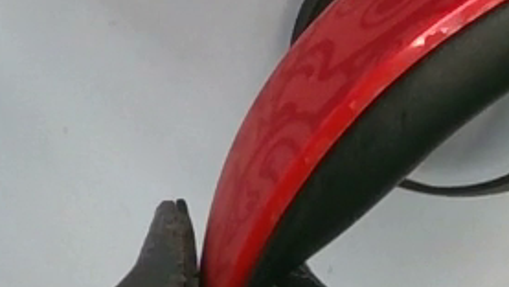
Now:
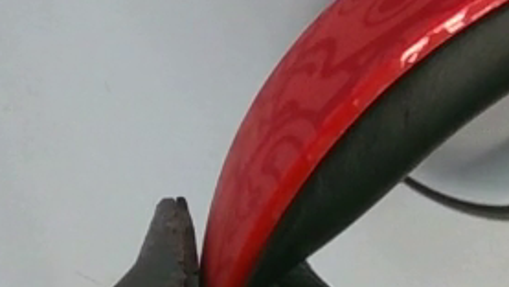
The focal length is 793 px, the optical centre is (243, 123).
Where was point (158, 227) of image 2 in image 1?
on the gripper
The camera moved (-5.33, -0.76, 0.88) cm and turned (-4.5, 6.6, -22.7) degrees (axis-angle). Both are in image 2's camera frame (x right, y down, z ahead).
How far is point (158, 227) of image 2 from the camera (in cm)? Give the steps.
In image 1: it moves with the camera, so can't triangulate
Depth by eye: about 12.7 cm
